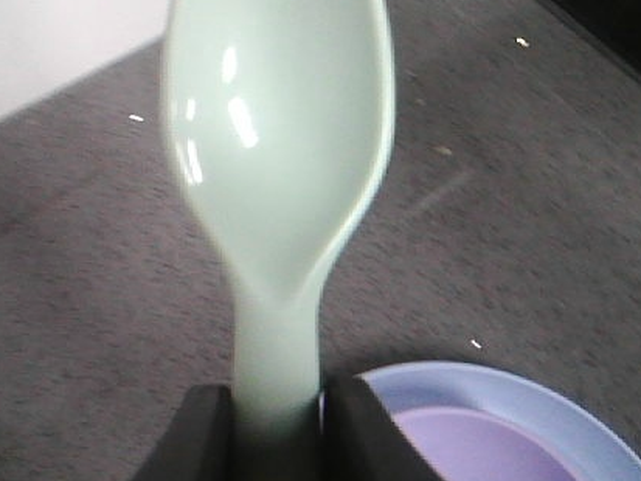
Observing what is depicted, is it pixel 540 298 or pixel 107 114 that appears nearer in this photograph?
pixel 540 298

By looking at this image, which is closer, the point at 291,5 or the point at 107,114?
the point at 291,5

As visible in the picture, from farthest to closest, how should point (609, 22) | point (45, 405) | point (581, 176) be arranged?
point (609, 22) → point (581, 176) → point (45, 405)

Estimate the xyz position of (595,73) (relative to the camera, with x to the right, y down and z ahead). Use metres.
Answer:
(0.188, -0.115, 0.543)

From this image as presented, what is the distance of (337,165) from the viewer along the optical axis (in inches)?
4.43

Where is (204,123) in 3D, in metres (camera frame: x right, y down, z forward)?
(-0.017, -0.017, 0.112)

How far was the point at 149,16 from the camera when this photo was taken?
1.701 feet

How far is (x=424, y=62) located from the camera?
54.1cm

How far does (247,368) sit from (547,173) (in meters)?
0.42

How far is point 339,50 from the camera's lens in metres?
0.11

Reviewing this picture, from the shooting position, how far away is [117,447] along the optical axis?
1.312 ft

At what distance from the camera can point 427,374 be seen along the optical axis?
0.40 meters

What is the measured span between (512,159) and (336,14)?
0.41m

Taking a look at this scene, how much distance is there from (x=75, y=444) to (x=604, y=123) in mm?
386

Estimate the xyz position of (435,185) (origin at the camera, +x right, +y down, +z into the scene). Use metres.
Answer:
(0.073, -0.035, 0.491)

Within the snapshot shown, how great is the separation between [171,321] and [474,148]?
0.23 meters

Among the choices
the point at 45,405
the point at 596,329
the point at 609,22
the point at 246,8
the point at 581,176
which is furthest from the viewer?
the point at 609,22

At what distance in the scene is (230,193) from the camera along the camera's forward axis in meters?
0.11

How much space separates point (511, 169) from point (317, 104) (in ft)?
1.33

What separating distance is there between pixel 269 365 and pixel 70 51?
1.439 feet

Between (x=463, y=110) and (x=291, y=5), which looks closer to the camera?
(x=291, y=5)

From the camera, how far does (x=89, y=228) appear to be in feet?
1.52

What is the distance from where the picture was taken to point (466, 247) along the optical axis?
1.542 ft
